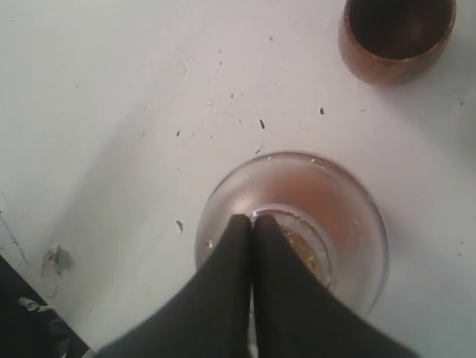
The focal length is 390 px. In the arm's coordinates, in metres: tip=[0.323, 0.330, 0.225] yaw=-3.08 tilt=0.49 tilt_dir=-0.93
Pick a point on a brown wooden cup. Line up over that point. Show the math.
Brown wooden cup: at (398, 20)
Going straight down, the gripper lands at: (315, 205)
Error right in the picture: about 0.060 m
Error up in the picture: about 0.138 m
Picture right, in the arm's axes = (cos(yaw), sin(yaw)) = (cos(-3.08), sin(-3.08)) = (-0.998, -0.062)
Picture up, in the arm's axes = (-sin(yaw), cos(yaw)) = (0.062, -0.998)
Move = error right * picture right + error up * picture up = 0.060 * (-0.998, -0.062) + 0.138 * (0.062, -0.998) = (-0.051, -0.141) m
Target = tip + move = (0.323, 0.330) + (-0.051, -0.141) = (0.272, 0.189) m
Length of the move = sqrt((-0.051)^2 + (-0.141)^2) = 0.150 m
Lined up already (within 0.02 m)? 0.150 >= 0.02, so no
